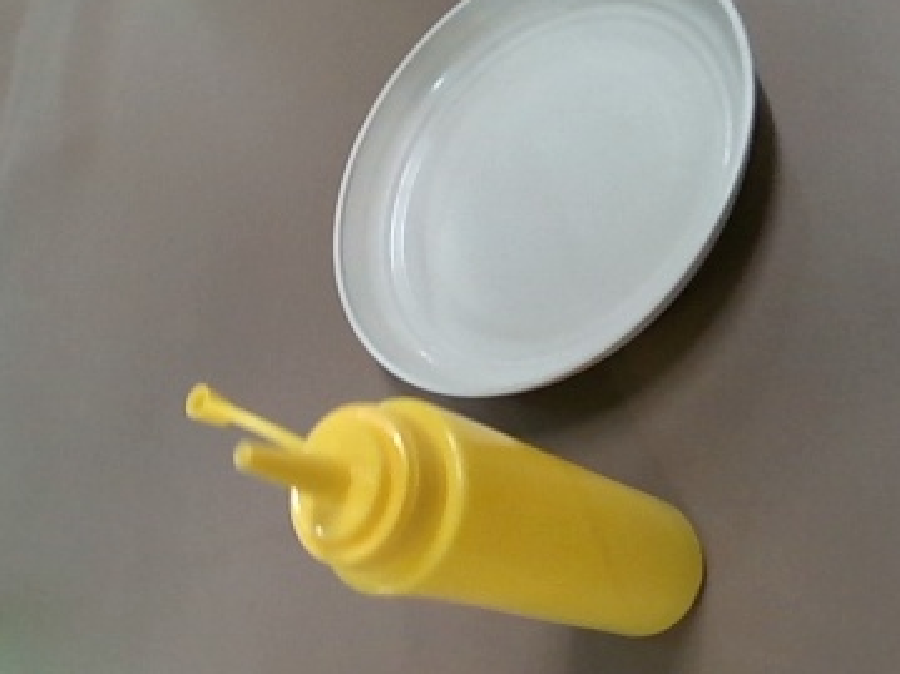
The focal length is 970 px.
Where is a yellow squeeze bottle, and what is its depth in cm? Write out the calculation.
Pixel: (414, 497)
Endpoints: (427, 595), (456, 417)
Apparent size = √((456 − 427)² + (595 − 417)²) = 180 px
Real size ≈ 4.3 cm
Depth = focal length × real size ÷ apparent size = 970 × 4.3 ÷ 180 = 23.2 cm
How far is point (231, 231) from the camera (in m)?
0.557
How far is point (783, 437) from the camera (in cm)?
31.4
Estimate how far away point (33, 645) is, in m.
0.556
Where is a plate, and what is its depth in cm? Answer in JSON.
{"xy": [547, 159], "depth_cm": 40.9}
